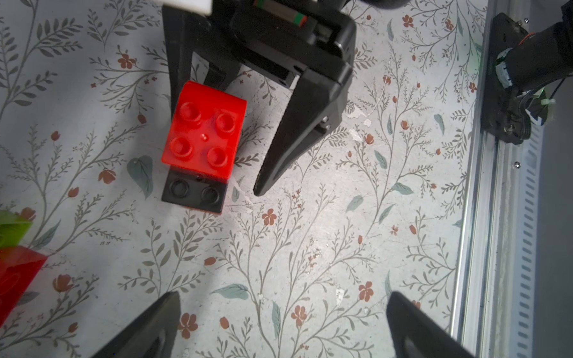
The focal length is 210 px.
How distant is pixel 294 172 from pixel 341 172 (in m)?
0.053

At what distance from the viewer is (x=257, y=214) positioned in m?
0.200

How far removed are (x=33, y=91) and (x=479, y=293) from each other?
484 millimetres

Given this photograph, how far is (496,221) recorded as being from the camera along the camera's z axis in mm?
292

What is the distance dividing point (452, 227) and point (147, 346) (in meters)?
0.318

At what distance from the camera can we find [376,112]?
0.261 metres

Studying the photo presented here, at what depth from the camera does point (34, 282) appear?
14.5 centimetres

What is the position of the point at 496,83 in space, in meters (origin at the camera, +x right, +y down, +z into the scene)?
(0.310, -0.132, 0.327)

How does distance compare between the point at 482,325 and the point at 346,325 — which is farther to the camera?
the point at 482,325

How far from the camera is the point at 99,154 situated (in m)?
0.169

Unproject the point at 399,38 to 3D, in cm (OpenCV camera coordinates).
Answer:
(14.9, -17.4, 29.0)

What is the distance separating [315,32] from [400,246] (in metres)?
0.220

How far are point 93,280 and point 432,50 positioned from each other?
17.64 inches

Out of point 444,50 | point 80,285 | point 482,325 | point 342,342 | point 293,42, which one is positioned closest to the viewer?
point 293,42

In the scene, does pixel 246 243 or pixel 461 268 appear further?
pixel 461 268

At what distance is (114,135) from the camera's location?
174mm

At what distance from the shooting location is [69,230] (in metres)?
0.156

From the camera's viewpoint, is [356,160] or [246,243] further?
[356,160]

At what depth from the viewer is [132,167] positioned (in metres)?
0.175

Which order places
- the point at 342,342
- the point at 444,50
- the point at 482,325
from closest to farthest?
the point at 342,342 < the point at 482,325 < the point at 444,50

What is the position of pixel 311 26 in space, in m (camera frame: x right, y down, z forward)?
(0.013, -0.077, 0.117)

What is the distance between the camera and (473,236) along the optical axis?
0.276 metres

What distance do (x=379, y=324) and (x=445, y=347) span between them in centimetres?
18.5
